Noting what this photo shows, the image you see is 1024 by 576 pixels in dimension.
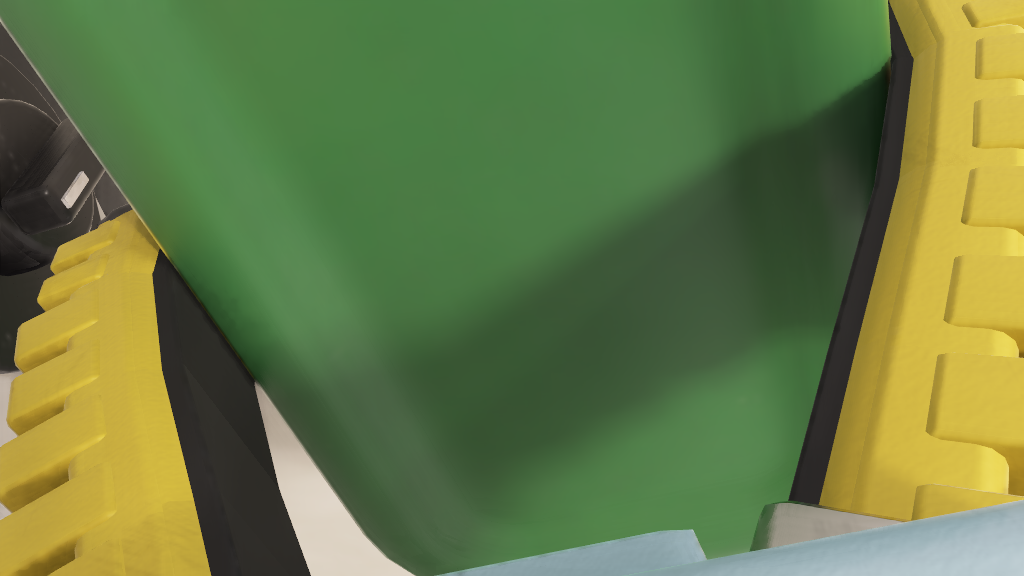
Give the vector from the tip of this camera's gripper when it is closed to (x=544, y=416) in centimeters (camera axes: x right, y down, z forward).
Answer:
(0.3, 3.9, 1.1)

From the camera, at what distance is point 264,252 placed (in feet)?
0.410

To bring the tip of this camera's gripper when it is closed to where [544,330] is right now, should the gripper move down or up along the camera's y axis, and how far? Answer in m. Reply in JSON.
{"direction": "down", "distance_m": 0.024}

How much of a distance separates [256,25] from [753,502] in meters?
0.115

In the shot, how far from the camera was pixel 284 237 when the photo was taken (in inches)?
4.98

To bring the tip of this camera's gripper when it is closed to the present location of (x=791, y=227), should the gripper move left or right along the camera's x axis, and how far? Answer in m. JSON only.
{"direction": "right", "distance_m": 0.036}

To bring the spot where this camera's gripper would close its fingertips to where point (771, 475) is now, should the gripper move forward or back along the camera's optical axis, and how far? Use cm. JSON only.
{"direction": "forward", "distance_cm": 2.1}

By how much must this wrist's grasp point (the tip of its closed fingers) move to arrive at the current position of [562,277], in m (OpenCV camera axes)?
(0.005, 0.017, -0.008)

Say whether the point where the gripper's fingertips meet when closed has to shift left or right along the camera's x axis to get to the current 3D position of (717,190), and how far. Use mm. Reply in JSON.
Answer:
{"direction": "right", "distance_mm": 25}

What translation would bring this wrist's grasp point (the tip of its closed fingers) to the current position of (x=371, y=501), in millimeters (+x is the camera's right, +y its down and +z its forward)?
(-27, 55, 18)

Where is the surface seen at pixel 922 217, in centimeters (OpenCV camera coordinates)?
(3.7, -0.6, 8.2)

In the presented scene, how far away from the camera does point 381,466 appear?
151 mm

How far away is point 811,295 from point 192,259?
8.7 cm

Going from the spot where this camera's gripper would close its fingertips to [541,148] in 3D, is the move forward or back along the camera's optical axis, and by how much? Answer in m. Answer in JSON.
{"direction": "back", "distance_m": 0.021}

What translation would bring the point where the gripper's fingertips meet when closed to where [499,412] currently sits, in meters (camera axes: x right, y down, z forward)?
(-0.004, 0.038, 0.010)

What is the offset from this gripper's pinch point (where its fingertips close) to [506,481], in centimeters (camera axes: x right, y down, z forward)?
(-0.3, 5.2, 2.1)

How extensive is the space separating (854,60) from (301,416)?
9.5cm

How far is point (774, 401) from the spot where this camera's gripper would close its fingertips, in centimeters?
5.5

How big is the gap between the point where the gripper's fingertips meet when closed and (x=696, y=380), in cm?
4.3

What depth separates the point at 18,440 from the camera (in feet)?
0.326
